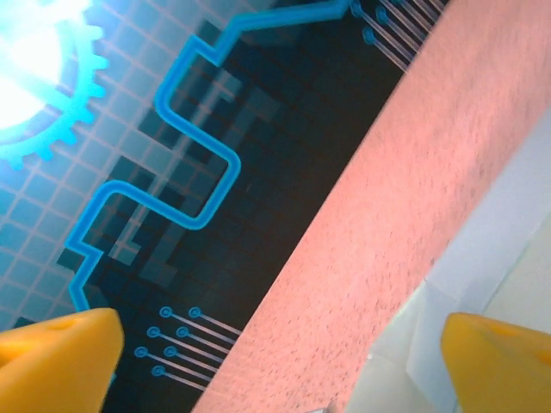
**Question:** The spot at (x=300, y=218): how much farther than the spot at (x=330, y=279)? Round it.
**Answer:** 12cm

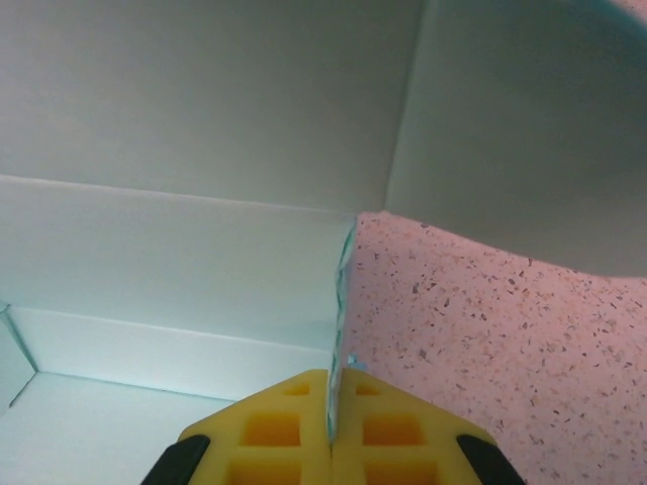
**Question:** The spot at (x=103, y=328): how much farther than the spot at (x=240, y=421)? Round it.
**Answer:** 8cm

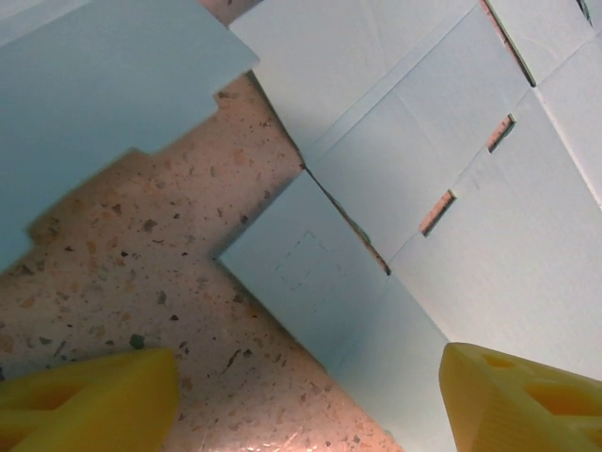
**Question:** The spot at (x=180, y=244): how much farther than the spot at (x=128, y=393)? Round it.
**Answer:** 2cm

